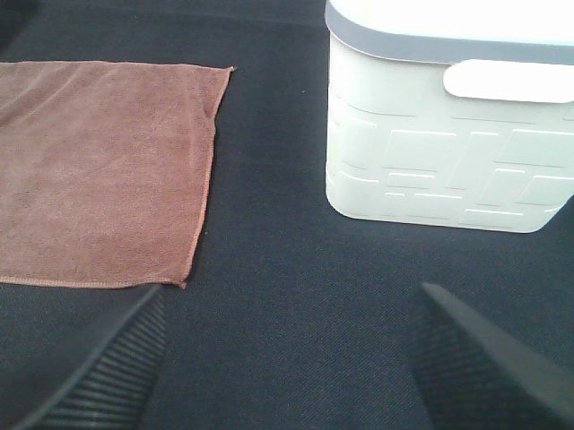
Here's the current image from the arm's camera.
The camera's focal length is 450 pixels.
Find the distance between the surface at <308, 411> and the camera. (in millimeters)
324 mm
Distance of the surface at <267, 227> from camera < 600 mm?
Yes
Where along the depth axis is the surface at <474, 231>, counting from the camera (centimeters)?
42.6 cm
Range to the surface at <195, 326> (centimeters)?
36.1 cm
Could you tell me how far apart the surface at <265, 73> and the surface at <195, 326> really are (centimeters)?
34.0 cm
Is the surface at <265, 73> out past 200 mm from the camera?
Yes
